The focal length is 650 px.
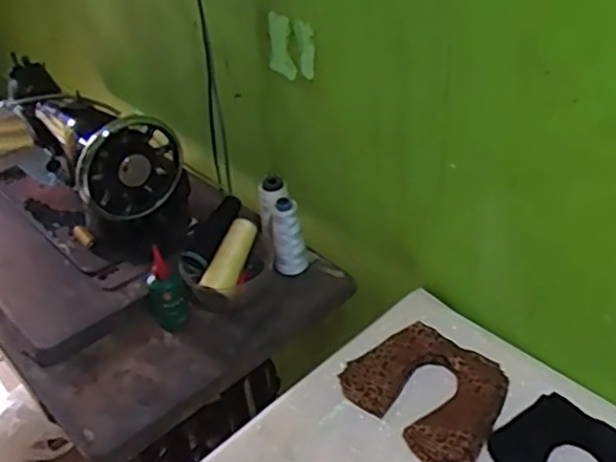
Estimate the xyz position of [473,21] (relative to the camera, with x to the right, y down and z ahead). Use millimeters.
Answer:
(159, -201, 610)

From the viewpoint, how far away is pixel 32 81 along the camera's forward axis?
39.70 inches

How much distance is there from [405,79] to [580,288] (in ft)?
0.958

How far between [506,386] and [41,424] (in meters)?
1.141

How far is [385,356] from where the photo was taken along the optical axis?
2.475ft

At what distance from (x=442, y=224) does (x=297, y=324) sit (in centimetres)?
23.4

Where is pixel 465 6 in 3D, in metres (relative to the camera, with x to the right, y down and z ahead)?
(0.151, -0.215, 0.609)

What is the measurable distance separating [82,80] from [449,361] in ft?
4.021

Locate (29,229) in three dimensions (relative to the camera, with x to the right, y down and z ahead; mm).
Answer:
(-409, -3, 1003)

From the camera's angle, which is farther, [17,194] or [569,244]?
[17,194]

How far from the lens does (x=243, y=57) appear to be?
94.4 cm

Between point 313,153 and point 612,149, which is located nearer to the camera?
point 612,149

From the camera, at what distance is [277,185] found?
0.897 m

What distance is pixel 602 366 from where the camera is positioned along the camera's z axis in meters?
0.693

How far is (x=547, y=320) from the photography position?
72.3 cm

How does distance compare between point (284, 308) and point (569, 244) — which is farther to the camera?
point (284, 308)

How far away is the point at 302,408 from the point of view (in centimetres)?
72.7

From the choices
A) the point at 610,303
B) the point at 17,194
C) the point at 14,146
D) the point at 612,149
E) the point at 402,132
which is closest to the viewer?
the point at 612,149

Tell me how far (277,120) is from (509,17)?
0.424 metres

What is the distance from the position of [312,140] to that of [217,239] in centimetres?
18.6

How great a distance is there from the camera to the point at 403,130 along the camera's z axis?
75.1cm

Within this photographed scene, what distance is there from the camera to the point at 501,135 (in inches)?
25.80

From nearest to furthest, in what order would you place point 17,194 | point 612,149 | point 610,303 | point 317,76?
1. point 612,149
2. point 610,303
3. point 317,76
4. point 17,194
